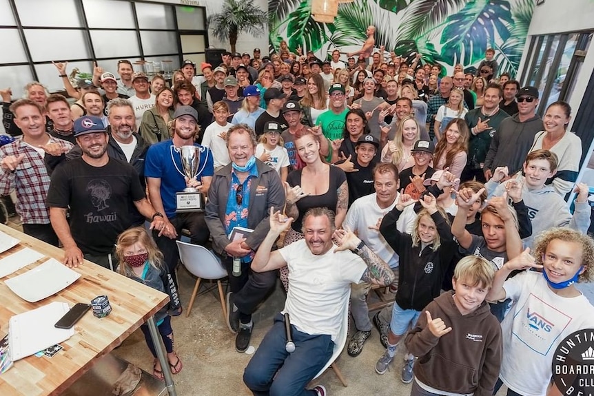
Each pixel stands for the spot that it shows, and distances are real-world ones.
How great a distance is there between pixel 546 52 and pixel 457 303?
8899 millimetres

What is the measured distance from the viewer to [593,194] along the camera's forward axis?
138 inches

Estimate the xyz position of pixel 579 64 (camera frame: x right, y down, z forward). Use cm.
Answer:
(436, -206, 506)

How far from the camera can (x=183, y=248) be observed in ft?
8.49

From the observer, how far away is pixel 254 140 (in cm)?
259

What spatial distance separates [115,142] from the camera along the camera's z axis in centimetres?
281

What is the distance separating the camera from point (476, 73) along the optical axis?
32.3 feet

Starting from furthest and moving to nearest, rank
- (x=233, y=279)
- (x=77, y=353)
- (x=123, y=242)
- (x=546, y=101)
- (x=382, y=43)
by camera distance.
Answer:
(x=382, y=43)
(x=546, y=101)
(x=233, y=279)
(x=123, y=242)
(x=77, y=353)

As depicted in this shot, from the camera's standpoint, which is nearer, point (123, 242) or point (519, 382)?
point (519, 382)

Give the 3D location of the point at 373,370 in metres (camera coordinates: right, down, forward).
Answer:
(0.58, 1.29, 2.46)

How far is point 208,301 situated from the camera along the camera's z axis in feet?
10.2

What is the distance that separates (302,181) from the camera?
2.79 m

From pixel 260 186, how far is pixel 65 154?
154cm

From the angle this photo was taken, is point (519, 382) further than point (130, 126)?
No

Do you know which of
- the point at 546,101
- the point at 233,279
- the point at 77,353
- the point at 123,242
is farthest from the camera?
the point at 546,101

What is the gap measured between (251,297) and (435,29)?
1128 centimetres

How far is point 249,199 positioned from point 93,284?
3.71ft

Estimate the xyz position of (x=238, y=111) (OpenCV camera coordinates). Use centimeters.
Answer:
(-74, -109, 416)

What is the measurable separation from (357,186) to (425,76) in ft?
18.8

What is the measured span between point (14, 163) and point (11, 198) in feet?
9.23

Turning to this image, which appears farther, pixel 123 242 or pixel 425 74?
pixel 425 74

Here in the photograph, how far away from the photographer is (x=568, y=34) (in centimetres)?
608

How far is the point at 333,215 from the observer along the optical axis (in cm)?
272
